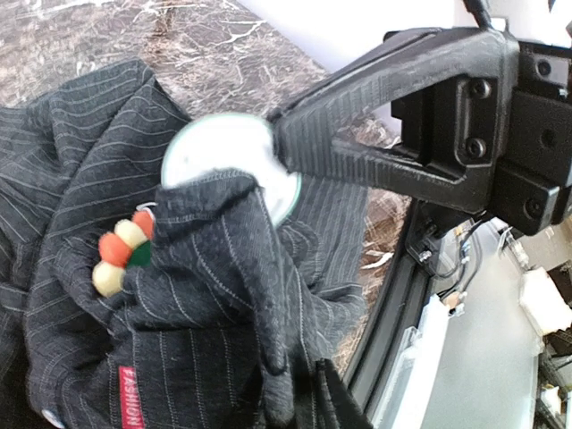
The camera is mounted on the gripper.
<question>fingertips to the red label, full move in tool frame pls
No need to be exact.</question>
<answer>About 6 cm left, 2 cm down and 1 cm back.</answer>
<question>Project the fingertip-to-garment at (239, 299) vector onto the approach axis: how long is it? No need to be exact.</question>
<answer>About 1 cm, forward only.</answer>
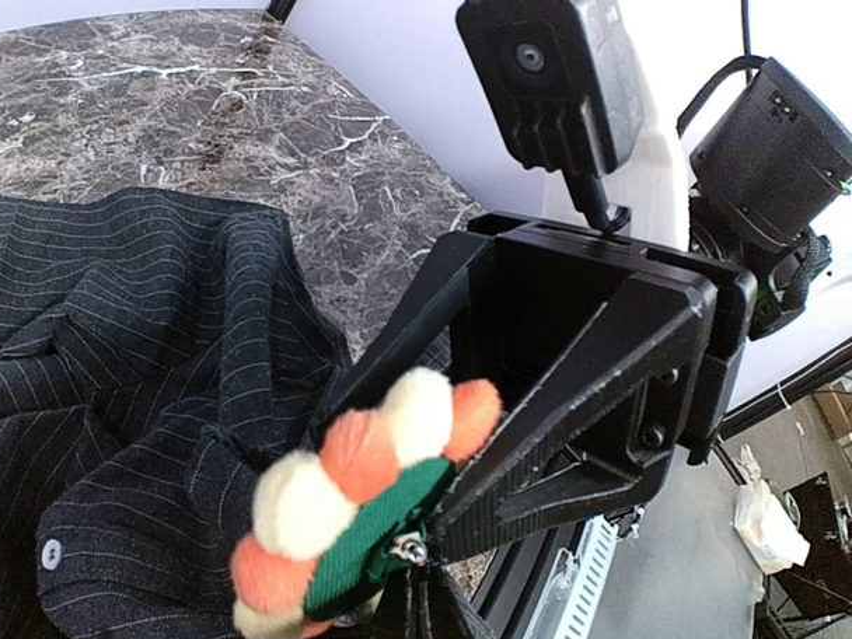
<question>Project the fingertip-to-dark pinstriped garment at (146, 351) vector onto the approach axis: how long is it? No need to be exact.</question>
<answer>About 16 cm, forward only.</answer>
